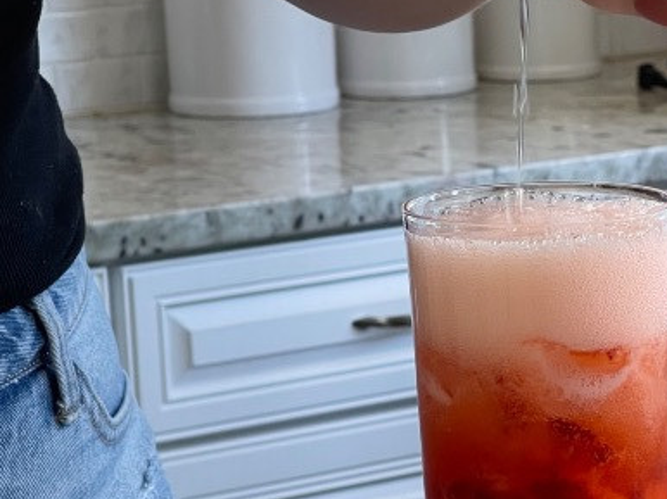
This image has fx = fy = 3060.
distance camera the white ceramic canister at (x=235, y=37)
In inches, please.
121.5 inches.
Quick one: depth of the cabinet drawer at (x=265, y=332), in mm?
2614 millimeters.
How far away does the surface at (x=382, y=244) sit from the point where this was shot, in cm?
266.7 centimeters.
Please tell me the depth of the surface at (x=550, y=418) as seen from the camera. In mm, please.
1599 millimeters.
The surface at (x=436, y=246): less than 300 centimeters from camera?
Yes.
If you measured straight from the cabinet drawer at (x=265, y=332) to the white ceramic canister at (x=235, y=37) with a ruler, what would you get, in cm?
56.7 centimeters.
